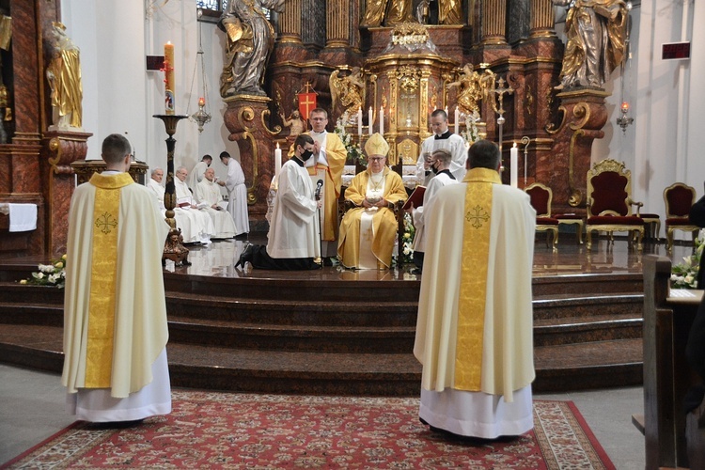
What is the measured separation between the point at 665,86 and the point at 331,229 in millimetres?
7687

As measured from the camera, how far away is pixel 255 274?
281 inches

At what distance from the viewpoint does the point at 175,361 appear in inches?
222

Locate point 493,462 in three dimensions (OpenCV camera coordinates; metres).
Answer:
(0.75, 1.21, 3.94)

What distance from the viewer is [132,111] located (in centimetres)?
1284

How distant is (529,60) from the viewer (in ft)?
46.0

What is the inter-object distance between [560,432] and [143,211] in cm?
286

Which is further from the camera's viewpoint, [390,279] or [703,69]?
[703,69]

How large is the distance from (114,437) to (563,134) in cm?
1122

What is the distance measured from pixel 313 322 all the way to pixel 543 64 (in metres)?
9.49

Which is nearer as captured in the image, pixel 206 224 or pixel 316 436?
pixel 316 436

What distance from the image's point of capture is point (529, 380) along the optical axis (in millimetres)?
4160

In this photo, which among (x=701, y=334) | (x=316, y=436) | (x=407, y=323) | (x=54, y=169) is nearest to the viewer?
(x=701, y=334)

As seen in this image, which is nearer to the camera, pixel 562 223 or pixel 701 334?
pixel 701 334

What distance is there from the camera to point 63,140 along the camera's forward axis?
972 centimetres

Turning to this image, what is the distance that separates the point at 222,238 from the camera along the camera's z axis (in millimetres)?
13531

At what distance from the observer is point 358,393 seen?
5.33m

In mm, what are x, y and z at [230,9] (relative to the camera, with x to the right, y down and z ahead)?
(-2388, -4416, 14547)

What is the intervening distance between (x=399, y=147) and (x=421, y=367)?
776cm

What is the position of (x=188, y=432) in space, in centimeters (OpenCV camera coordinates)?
(-97, 118, 441)

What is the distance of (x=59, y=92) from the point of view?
9.65 meters

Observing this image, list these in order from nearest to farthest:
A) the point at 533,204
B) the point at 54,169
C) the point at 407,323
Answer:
the point at 407,323, the point at 54,169, the point at 533,204

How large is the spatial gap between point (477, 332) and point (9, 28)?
8110 mm
